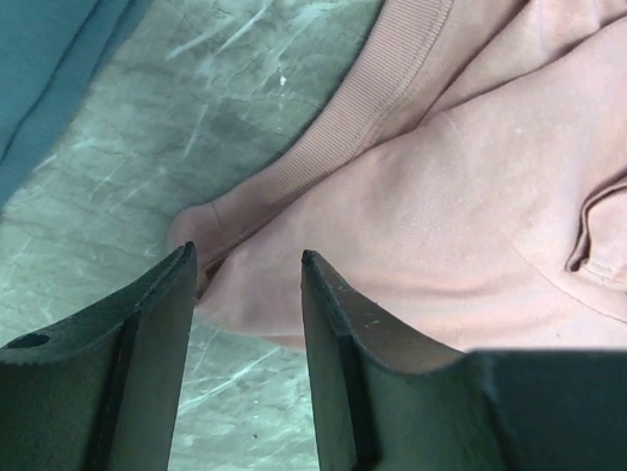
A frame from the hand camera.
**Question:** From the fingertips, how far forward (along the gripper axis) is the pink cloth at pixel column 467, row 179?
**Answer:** 3.8 cm

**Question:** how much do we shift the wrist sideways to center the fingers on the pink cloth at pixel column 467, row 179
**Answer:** right 8.1 cm

